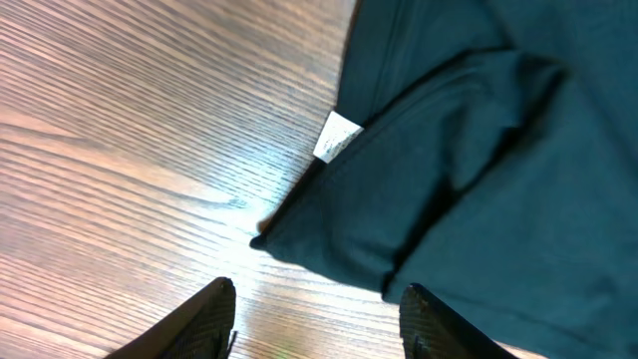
What is the separation between the fingertips and the black fabric seen at 473,202, in centimetres?
=> 12.0 cm.
